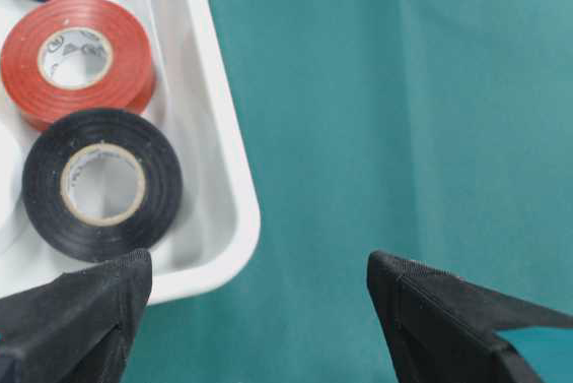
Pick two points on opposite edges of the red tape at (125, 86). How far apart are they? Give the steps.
True span ~ 7.3 cm
Opposite edges: (1, 74), (149, 46)
Span in pixels = sqrt((149 - 1)**2 + (74 - 46)**2) = 151 px
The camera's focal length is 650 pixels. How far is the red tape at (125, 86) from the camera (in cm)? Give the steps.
Distance from the camera = focal length * true span / span in pixels = 650 * 7.3 / 151 = 31.4 cm
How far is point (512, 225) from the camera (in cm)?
31.0
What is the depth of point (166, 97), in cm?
33.2
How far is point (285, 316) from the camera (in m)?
0.295
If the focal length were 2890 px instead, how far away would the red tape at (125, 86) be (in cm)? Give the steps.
Distance from the camera = focal length * true span / span in pixels = 2890 * 7.3 / 151 = 139.7 cm
